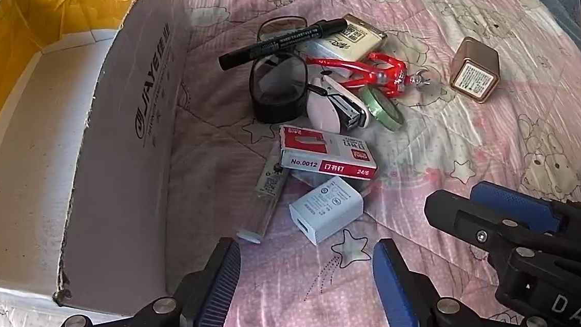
Question: Based on the image, is the white box at (x=332, y=205) less than 3 centimeters across?
[a] No
[b] Yes
Answer: [a] No

Question: Which way, left or right, should the white box at (x=332, y=205) be dragged across the image to reach the cardboard box at (x=50, y=168)?
[a] right
[b] left
Answer: [b] left

